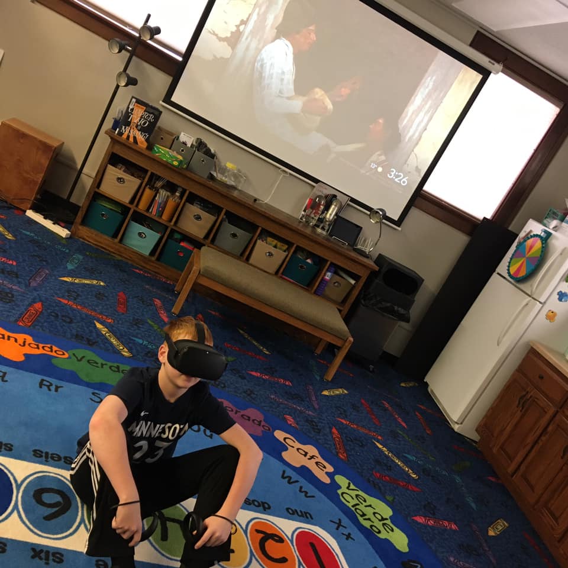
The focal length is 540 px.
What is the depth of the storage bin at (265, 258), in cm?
404.3
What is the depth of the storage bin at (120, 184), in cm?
384.8
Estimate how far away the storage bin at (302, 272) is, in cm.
414.5
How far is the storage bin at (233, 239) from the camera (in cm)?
403.5
